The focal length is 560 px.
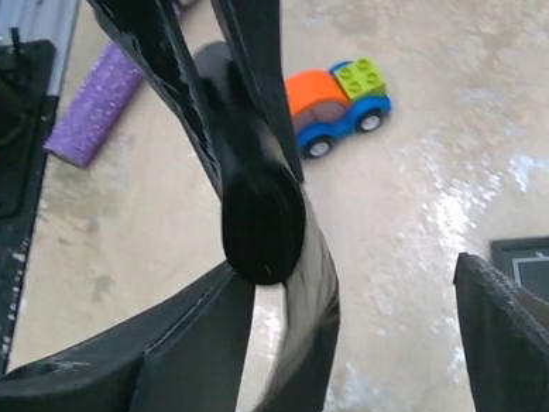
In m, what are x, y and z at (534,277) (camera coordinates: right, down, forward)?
(0.177, 0.049, 0.359)

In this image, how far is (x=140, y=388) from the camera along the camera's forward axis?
3.07 inches

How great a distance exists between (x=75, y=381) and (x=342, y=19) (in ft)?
1.673

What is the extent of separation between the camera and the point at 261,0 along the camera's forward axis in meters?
0.138

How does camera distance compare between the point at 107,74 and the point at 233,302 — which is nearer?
the point at 233,302

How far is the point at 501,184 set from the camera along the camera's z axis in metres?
0.414

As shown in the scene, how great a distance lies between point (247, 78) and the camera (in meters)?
0.150

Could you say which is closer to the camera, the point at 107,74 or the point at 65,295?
the point at 65,295

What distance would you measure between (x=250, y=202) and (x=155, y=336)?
0.036 meters

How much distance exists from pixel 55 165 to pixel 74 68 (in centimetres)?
11.2

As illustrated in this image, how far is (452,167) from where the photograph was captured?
432 millimetres

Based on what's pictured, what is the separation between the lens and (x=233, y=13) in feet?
0.454

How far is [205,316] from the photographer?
0.353ft

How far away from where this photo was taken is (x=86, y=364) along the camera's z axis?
0.081 meters

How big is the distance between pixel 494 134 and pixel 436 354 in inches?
7.28

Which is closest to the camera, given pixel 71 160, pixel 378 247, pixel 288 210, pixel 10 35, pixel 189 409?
pixel 189 409

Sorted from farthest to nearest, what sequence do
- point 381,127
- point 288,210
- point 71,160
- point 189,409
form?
point 71,160
point 381,127
point 288,210
point 189,409

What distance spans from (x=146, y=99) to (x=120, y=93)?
2.6 cm

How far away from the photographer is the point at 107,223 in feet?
1.640

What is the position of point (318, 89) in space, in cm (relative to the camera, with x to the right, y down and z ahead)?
(3.5, -9.1, 43.5)

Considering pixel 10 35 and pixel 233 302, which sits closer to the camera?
pixel 233 302

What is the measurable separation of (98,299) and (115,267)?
2.9 cm

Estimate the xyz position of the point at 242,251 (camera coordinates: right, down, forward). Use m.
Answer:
(-0.007, 0.010, 0.124)
